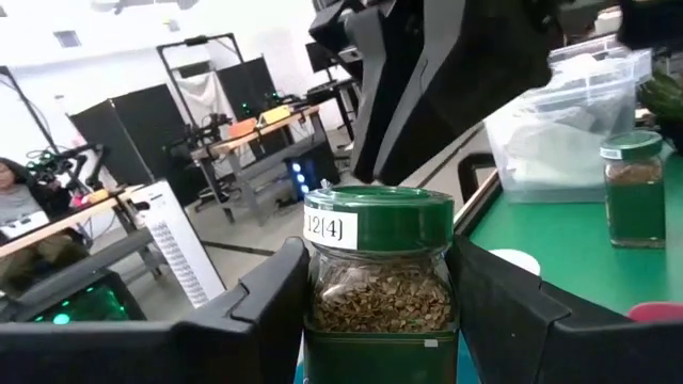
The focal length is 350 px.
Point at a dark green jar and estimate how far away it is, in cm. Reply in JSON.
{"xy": [630, 150], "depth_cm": 30.7}
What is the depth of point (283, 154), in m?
3.44
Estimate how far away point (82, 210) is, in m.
2.09
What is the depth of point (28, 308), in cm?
181.7
